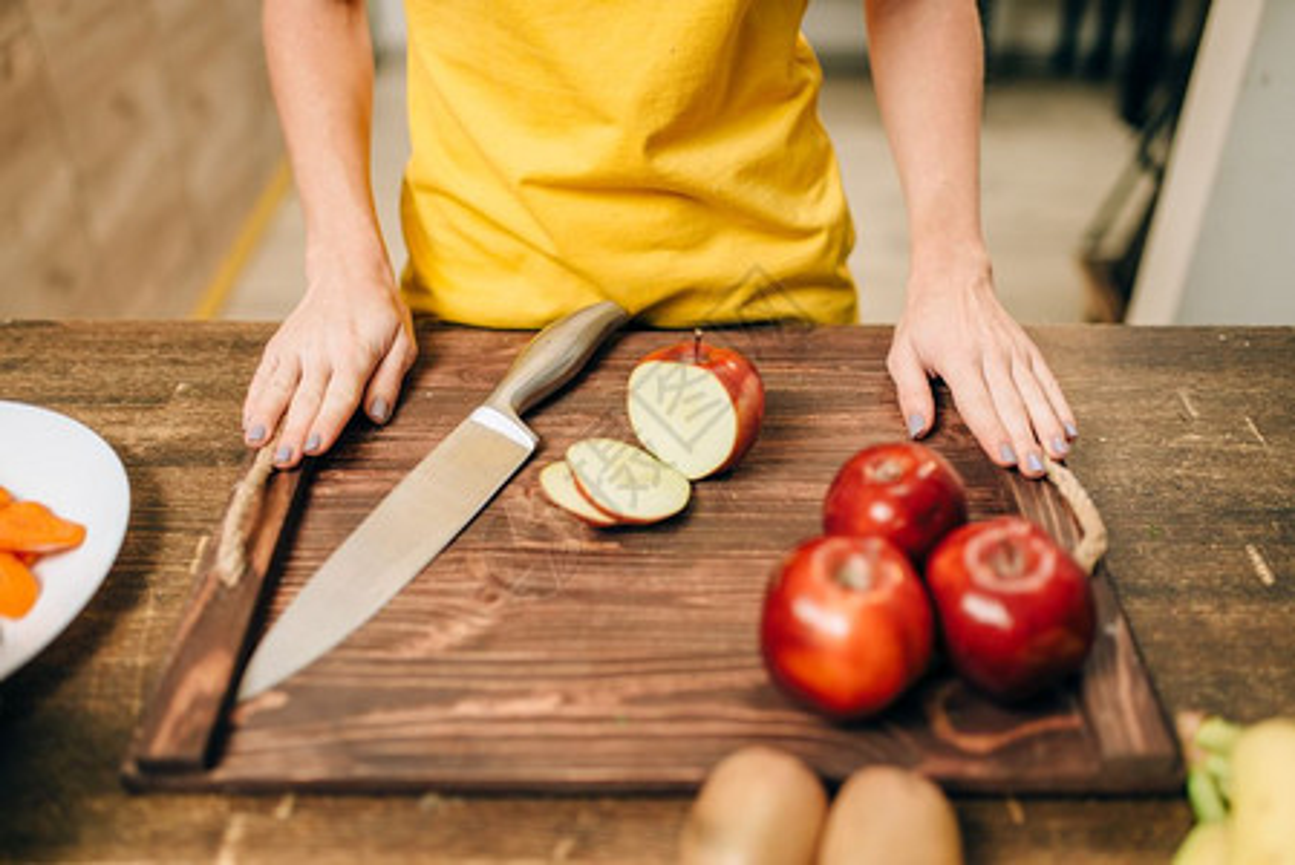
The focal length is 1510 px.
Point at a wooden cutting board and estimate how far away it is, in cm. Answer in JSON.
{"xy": [610, 612], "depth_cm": 69.7}
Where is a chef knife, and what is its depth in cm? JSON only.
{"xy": [428, 503], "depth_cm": 74.7}
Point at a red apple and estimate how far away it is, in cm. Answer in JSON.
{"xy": [846, 624], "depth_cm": 62.0}
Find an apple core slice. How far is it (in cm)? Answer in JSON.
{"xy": [627, 480], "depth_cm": 74.5}
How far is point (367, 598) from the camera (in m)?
0.702
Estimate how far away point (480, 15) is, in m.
0.863
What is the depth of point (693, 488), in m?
0.764
